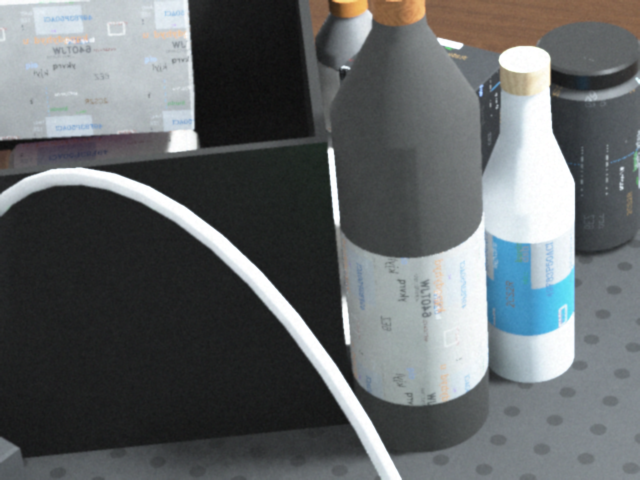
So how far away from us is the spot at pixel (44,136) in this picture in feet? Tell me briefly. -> 4.2ft, roughly.
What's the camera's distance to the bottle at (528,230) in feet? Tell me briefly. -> It's roughly 3.7ft from the lens.
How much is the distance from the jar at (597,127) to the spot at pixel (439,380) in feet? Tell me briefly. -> Straight line: 0.8ft.
